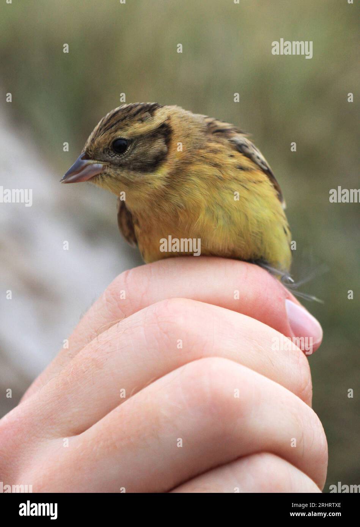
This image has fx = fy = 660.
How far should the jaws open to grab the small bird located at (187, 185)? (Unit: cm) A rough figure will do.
Around 4 cm across.

